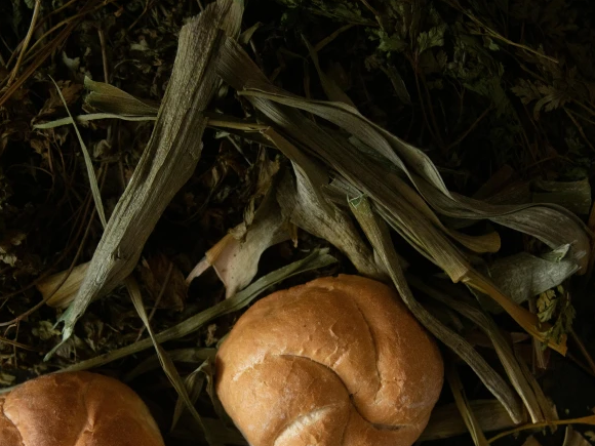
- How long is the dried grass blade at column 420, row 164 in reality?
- About 17.9 centimetres
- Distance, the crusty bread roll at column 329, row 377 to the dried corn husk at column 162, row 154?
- About 12.0 centimetres
